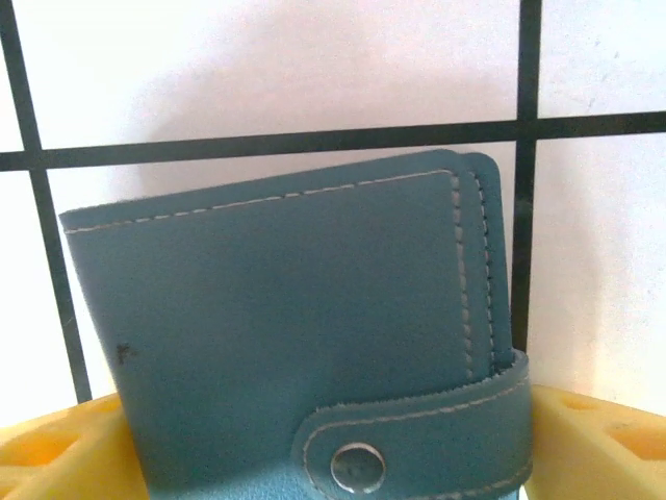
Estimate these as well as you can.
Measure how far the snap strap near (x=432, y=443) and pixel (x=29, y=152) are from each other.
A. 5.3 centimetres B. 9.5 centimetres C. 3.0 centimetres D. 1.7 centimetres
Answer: B
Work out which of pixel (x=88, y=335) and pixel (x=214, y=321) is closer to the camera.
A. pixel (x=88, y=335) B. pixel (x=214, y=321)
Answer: B
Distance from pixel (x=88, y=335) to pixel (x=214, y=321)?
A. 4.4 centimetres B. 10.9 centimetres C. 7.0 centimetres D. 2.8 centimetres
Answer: A
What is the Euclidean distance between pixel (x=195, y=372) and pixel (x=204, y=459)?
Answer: 1.7 centimetres
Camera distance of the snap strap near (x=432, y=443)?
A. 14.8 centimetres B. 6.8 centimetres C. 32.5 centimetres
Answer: B
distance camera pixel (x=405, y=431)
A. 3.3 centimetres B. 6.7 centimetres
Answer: B
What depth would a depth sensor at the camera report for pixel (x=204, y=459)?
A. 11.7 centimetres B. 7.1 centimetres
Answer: B
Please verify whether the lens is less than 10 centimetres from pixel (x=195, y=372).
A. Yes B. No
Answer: A
